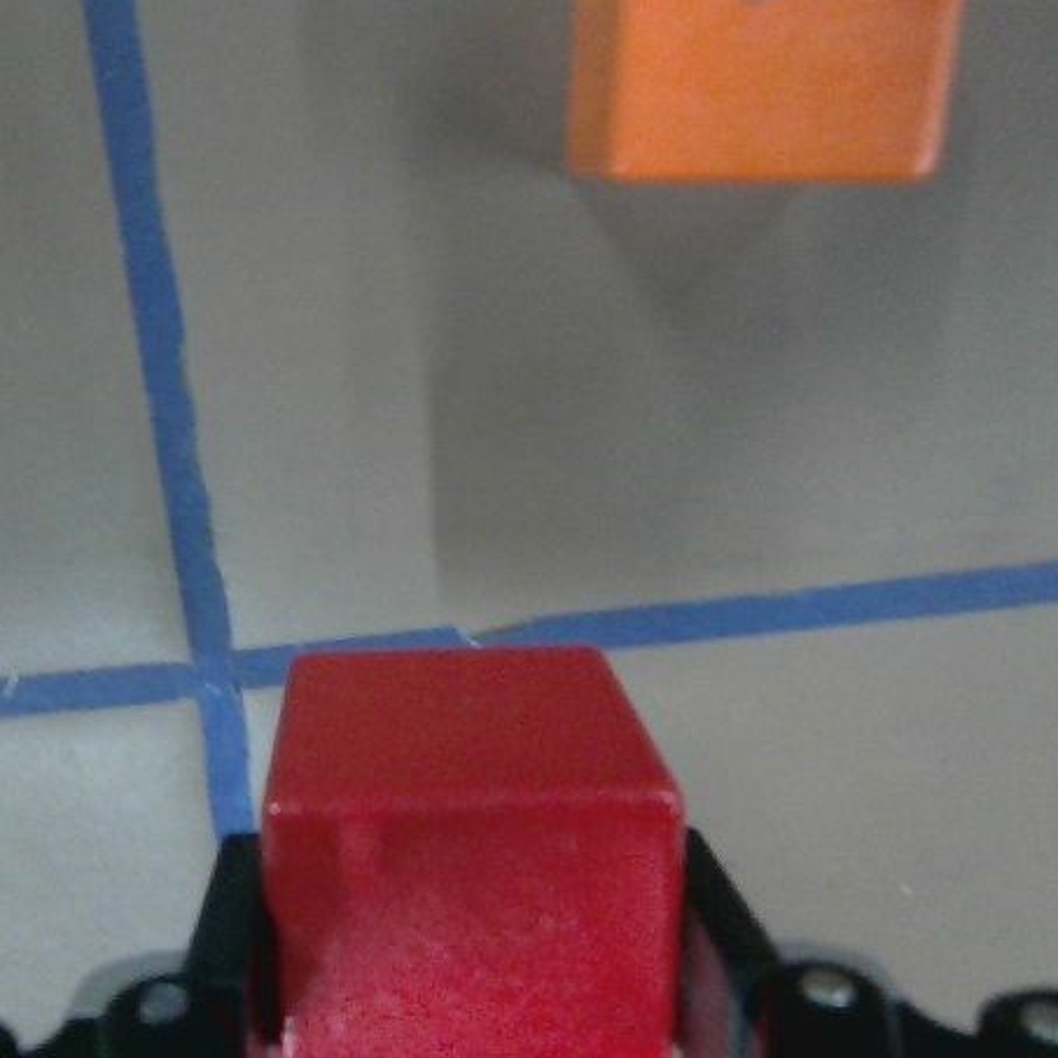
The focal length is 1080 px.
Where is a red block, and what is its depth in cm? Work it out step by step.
Position in the image: (468, 834)
Opposite edges: (262, 851), (685, 851)
Apparent size = 685 - 262 = 423 px
Real size ≈ 4.9 cm
Depth = focal length * real size / apparent size = 1080 * 4.9 / 423 = 12.5 cm
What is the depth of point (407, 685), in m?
0.151
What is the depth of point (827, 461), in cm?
22.3
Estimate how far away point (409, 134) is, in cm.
20.6
